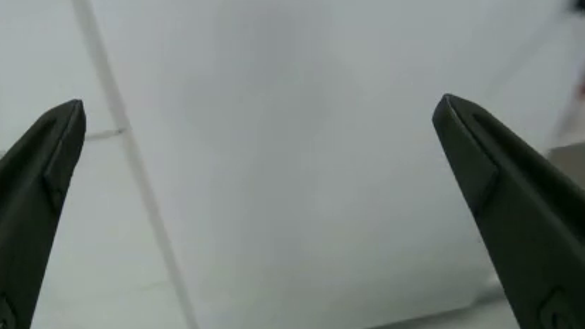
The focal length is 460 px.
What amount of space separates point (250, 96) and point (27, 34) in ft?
0.503

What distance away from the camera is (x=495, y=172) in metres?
0.106

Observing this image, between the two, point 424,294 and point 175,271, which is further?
point 424,294

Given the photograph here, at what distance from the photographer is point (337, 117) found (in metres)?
0.375

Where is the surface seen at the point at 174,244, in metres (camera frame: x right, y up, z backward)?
(-0.111, -0.076, -0.432)

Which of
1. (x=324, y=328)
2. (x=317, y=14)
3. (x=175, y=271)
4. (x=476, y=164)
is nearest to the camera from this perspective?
(x=476, y=164)

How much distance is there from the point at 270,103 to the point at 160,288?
248 millimetres

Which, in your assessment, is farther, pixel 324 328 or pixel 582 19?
pixel 324 328

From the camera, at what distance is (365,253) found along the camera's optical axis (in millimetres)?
525

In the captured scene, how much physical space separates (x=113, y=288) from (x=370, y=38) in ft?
1.120

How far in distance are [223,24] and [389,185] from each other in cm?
23.5

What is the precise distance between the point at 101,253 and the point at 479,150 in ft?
1.263

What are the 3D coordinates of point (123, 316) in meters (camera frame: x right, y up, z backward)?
(-0.184, -0.167, -0.498)

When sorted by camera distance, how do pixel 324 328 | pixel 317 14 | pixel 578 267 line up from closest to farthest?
pixel 578 267
pixel 317 14
pixel 324 328

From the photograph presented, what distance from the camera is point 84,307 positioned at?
1.543 feet

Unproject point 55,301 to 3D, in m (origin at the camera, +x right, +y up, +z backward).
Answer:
(-0.240, -0.140, -0.454)

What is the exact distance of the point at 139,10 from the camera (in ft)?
0.883

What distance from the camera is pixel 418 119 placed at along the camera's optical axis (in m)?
0.401

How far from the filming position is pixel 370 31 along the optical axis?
12.88 inches

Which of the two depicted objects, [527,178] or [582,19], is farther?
[582,19]

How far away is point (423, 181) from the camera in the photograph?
46.2 cm

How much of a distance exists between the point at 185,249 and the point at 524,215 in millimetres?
380

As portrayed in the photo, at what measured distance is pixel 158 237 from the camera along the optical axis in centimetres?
42.0
